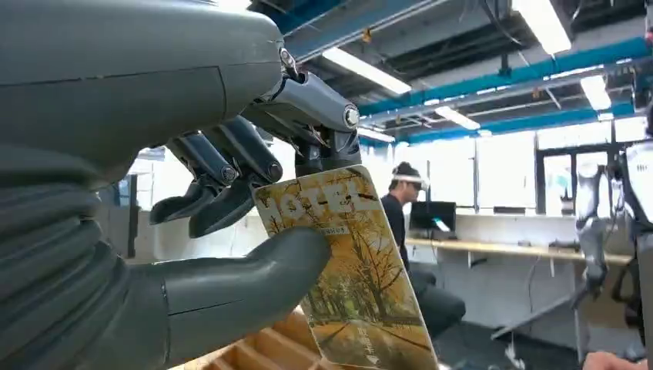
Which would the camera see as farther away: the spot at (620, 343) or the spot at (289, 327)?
spot at (620, 343)

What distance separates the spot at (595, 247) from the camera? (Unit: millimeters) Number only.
1571

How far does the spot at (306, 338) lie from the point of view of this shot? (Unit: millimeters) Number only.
312

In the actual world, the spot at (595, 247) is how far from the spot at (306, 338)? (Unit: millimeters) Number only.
1814

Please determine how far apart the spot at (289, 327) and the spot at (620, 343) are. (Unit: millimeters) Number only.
2522

